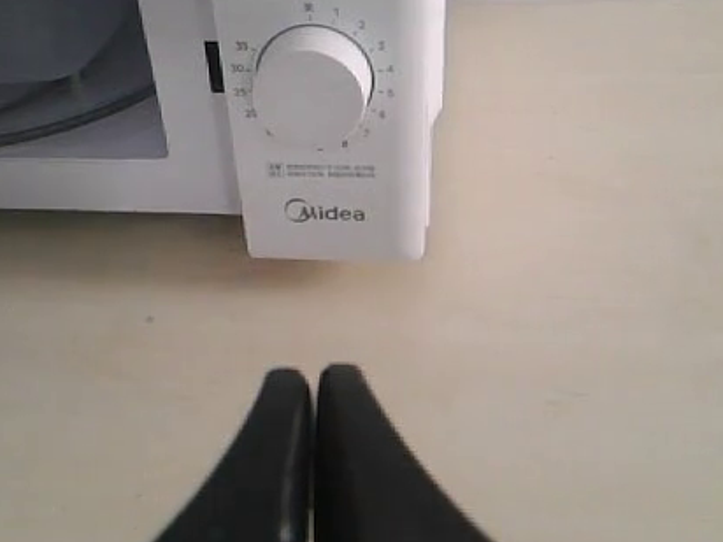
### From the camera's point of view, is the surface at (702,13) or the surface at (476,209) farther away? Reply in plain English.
Looking at the surface at (476,209) and the surface at (702,13), the one further back is the surface at (702,13).

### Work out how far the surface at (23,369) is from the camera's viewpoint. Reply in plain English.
The surface at (23,369) appears at a camera distance of 37.2 centimeters.

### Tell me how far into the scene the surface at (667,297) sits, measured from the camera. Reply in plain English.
The surface at (667,297) is at a depth of 39.2 centimeters.

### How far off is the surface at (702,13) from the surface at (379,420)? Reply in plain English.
Between the surface at (379,420) and the surface at (702,13), the distance is 60.5 centimeters.

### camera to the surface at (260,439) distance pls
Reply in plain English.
From where the picture was taken, the surface at (260,439) is about 9.5 centimeters away.

